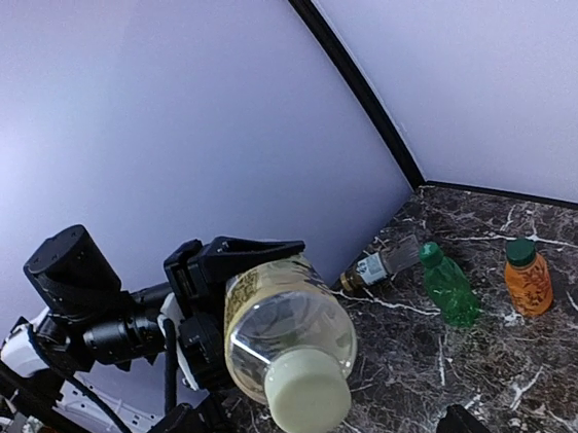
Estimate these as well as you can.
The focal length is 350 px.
Measured in 3D, the distance from the orange bottle at (528, 277) to the green bottle at (448, 285) is 4.3 inches.
Along the camera's viewing axis, the cap at (305, 391) is 4.5 inches out.
The camera is separated from the orange bottle at (528, 277) by 15.7 inches.
